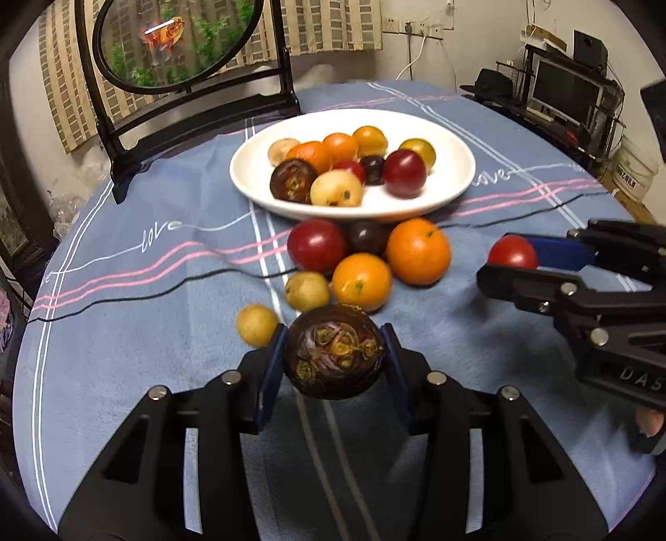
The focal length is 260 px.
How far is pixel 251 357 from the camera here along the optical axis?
9.3 centimetres

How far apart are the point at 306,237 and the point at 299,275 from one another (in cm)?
2.4

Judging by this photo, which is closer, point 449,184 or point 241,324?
point 241,324

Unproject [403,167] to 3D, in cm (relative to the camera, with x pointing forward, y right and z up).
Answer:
(19.3, 5.8, 7.9)

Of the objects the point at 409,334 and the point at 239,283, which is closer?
the point at 409,334

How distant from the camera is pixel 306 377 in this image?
0.095 metres

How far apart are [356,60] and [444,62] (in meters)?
0.475

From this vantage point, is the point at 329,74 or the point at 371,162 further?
the point at 329,74

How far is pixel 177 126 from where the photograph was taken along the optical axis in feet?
1.117

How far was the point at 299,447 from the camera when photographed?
4.11 inches

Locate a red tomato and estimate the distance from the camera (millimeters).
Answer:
[510, 251], 103 millimeters

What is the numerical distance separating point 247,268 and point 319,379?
0.116 meters

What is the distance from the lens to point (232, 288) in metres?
0.165

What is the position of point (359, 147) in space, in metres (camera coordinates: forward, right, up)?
(0.247, 0.028, 0.121)

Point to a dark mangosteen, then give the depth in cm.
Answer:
(334, 355), 9.6 cm

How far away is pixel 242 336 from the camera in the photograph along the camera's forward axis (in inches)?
5.36

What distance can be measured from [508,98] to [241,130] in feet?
3.951

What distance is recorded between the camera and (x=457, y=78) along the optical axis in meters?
0.958

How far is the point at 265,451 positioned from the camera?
10.3 centimetres
